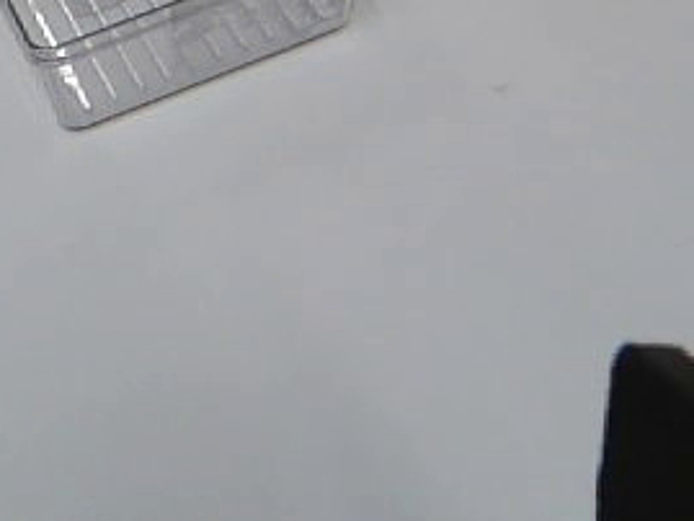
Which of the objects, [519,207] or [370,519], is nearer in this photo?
[370,519]

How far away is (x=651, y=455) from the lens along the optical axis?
0.114m

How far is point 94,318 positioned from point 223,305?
0.043m

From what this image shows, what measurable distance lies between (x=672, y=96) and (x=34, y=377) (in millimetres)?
249

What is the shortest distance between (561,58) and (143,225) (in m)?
0.171

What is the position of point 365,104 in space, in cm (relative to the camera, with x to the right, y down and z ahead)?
(0.7, -5.8, 47.3)

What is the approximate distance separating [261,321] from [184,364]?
2.9cm

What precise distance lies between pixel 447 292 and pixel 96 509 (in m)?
0.132

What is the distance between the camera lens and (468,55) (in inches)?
19.21

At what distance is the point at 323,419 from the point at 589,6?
0.207m

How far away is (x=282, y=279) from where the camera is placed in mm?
429

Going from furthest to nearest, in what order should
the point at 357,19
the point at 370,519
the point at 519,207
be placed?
the point at 357,19
the point at 519,207
the point at 370,519

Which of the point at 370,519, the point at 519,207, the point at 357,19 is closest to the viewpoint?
the point at 370,519

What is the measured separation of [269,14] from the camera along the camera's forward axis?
0.467 meters

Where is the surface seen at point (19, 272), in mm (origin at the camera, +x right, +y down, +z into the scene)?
(-111, 4, 429)

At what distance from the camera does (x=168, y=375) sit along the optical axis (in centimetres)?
40.8

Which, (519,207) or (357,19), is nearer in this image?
(519,207)

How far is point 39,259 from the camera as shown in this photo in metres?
0.432

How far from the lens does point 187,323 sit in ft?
1.373

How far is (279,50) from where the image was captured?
48.5 cm

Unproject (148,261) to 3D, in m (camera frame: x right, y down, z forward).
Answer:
(-0.067, 0.001, 0.432)

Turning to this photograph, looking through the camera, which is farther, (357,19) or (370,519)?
(357,19)

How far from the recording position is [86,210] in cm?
44.4
